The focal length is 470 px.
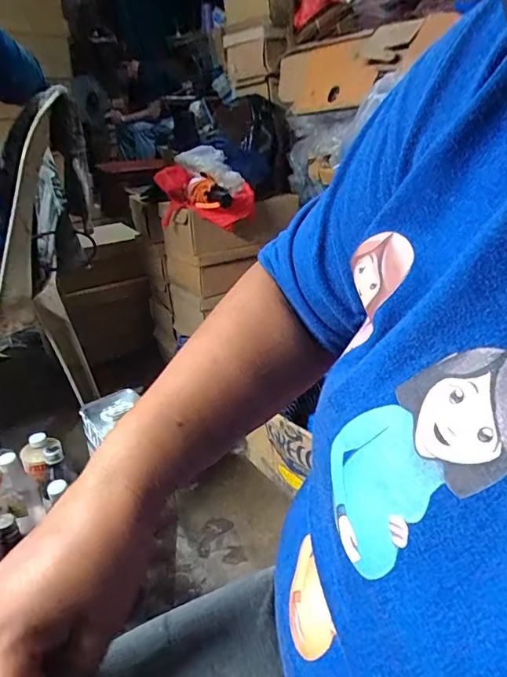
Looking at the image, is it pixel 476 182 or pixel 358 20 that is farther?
pixel 358 20

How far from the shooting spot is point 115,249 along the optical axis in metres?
1.35

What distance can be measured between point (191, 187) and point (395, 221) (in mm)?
929

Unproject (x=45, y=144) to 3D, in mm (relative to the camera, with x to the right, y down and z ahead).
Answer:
(-363, -338, 826)

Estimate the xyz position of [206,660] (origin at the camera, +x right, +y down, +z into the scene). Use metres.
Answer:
(-0.028, 0.191, 0.279)

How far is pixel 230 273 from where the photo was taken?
1.15 metres

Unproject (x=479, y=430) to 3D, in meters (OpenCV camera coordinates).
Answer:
(0.072, 0.029, 0.151)

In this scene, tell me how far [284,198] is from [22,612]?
1132mm

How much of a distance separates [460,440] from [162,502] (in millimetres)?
176

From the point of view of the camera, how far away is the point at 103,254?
1.34m

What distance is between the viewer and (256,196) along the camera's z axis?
1.15 m

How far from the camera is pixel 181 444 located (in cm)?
27.7

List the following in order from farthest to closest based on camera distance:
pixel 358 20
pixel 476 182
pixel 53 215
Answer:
1. pixel 358 20
2. pixel 53 215
3. pixel 476 182

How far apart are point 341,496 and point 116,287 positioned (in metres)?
1.31

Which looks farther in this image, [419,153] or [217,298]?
[217,298]

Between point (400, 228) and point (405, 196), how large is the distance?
0.044 ft

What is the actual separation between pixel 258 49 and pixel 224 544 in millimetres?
1153

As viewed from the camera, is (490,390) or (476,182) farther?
(476,182)

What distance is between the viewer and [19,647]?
21.3cm

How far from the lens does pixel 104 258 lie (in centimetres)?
134.4

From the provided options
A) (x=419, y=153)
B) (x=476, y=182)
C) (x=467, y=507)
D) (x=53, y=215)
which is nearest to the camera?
(x=467, y=507)

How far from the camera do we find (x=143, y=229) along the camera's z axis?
130.4 cm

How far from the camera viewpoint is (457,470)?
0.15m
